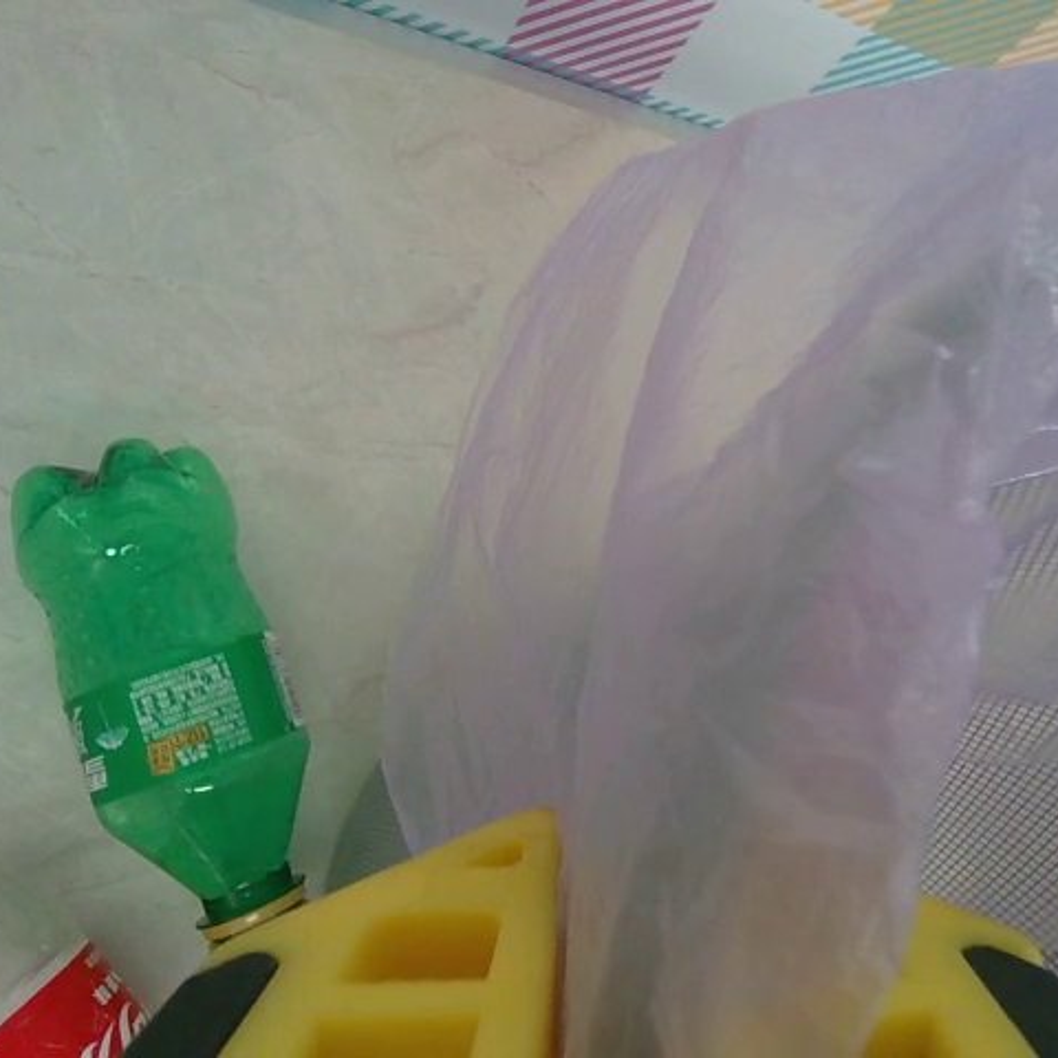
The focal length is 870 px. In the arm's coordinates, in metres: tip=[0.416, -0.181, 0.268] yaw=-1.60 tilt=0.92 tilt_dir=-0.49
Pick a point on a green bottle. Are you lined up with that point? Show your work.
Green bottle: pixel (170, 684)
Spot straight below the gripper: (266, 846)
Offset right in the picture ≈ -0.034 m
Offset up in the picture ≈ 0.043 m
Picture right, in the arm's axes = (cos(yaw), sin(yaw)) = (cos(-1.60), sin(-1.60)) = (-0.029, -1.000)
Picture up, in the arm's axes = (-sin(yaw), cos(yaw)) = (1.000, -0.029)
Move = offset right × picture right + offset up × picture up = -0.034 × (-0.029, -1.000) + 0.043 × (1.000, -0.029) = (0.044, 0.033) m
Target = tip + move = (0.416, -0.181) + (0.044, 0.033) = (0.460, -0.148) m
Length of the move = √(0.044² + 0.033²) = 0.055 m
Lined up (within 0.02 m)? 0.055 ≥ 0.02, so no
